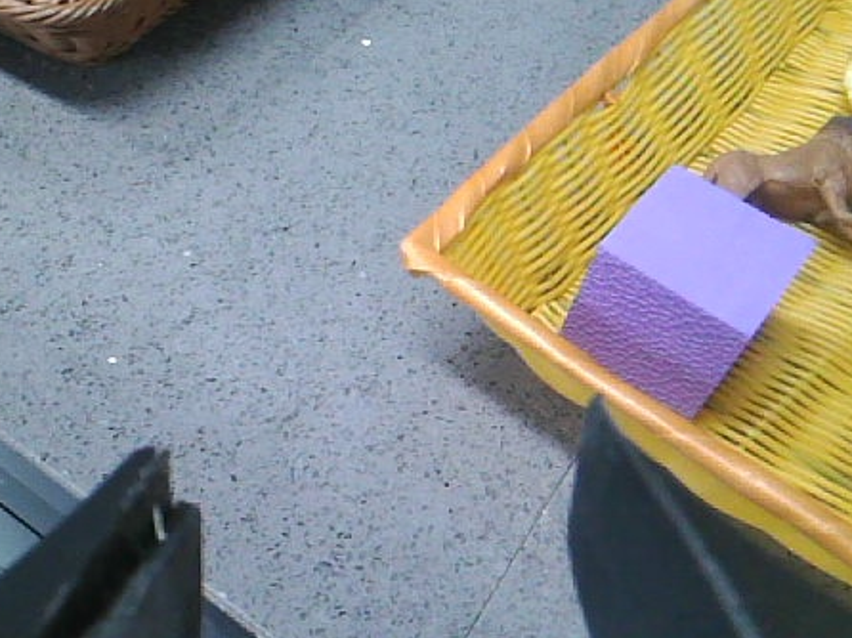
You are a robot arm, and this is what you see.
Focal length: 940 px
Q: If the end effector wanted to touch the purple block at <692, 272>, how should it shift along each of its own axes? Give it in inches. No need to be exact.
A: 4 in right; 2 in down; 8 in forward.
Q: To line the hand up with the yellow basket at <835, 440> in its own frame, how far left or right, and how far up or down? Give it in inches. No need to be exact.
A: 7 in right; 5 in down.
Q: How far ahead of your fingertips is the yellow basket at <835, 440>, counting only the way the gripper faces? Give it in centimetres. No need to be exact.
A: 22 cm.
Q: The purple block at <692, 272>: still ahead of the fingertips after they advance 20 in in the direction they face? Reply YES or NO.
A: NO.
